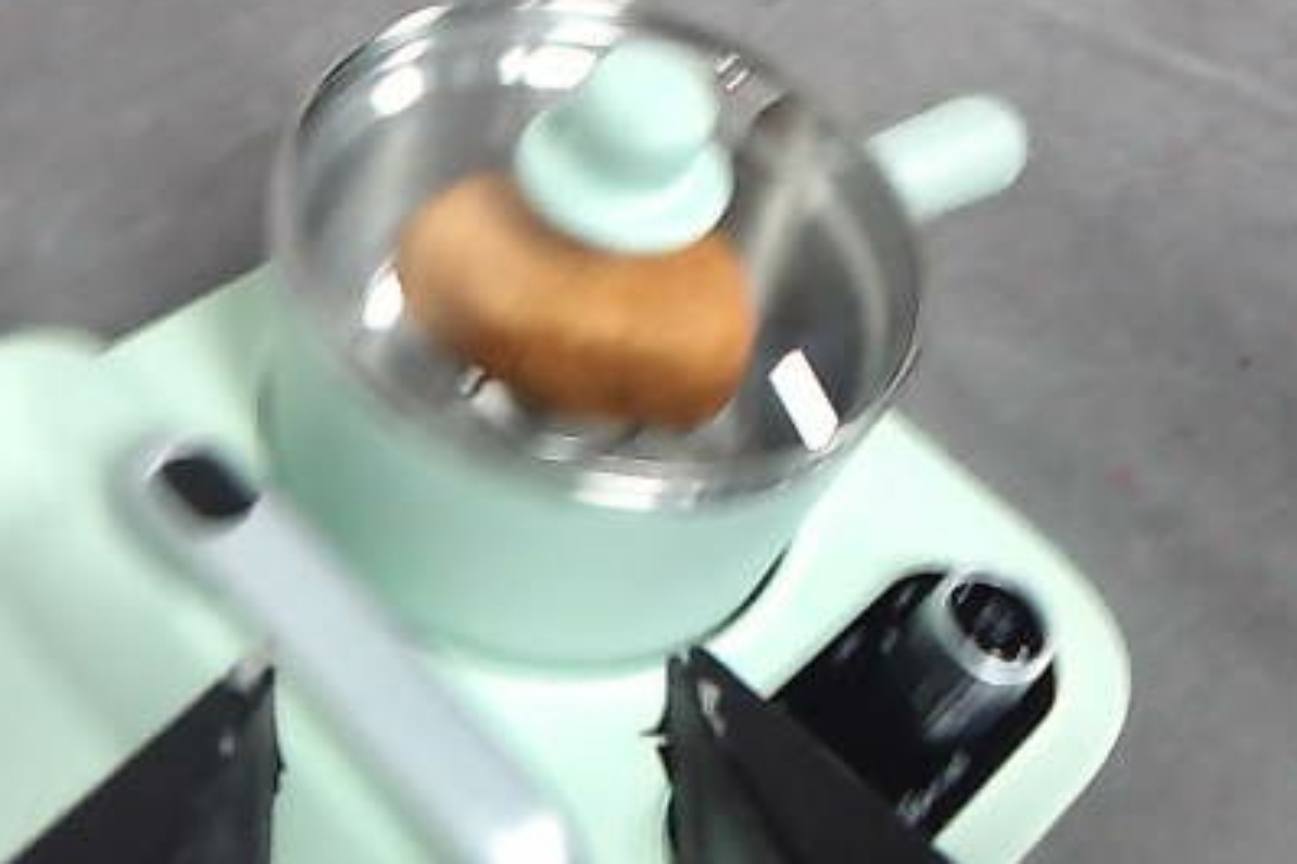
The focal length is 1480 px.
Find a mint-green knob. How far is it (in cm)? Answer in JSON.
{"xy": [624, 167], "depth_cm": 32.5}
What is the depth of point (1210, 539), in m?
0.511
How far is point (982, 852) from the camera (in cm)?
36.5
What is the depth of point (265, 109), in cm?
56.2
